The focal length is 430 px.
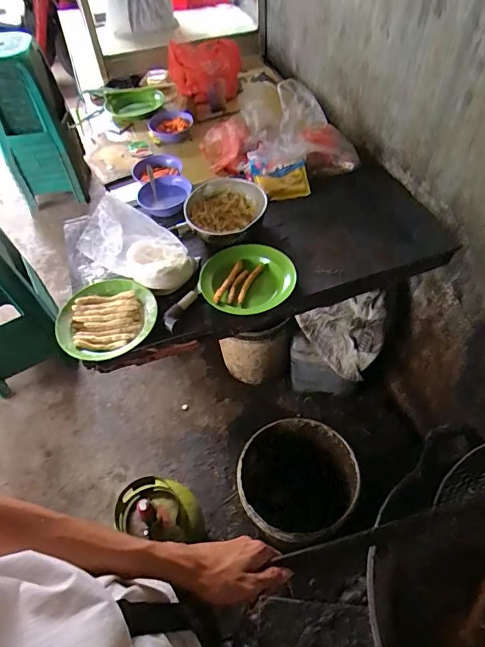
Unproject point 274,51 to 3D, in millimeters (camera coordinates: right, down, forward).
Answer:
(129, -1101, 1741)

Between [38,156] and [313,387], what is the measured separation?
6.228 feet

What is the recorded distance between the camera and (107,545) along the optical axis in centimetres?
44.6

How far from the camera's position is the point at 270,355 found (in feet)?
5.166

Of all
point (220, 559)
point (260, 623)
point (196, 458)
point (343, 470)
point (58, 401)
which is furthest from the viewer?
point (58, 401)

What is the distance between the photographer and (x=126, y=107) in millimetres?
1609

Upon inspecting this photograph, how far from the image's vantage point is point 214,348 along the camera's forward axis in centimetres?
175.0

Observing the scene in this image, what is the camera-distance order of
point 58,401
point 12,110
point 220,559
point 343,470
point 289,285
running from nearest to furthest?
1. point 220,559
2. point 289,285
3. point 343,470
4. point 58,401
5. point 12,110

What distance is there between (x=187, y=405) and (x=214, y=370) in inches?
6.97

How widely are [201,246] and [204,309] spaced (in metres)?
0.196

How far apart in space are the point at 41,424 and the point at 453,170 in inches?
63.33

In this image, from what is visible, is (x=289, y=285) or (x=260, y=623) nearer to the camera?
(x=260, y=623)

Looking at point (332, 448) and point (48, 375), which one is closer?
point (332, 448)

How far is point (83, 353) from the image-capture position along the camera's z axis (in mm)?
886

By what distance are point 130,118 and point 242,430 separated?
121.1 centimetres

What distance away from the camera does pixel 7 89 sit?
195.9cm

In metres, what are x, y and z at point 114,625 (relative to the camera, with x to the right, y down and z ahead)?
(-0.095, 0.225, 0.320)

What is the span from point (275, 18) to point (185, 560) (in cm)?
183.9

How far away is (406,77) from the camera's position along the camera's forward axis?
1.049 metres

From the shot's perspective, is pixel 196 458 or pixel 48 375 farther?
pixel 48 375

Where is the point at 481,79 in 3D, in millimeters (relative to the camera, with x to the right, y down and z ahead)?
(476, -485, 853)

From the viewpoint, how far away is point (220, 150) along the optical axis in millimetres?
1392

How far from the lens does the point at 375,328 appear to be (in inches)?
50.65
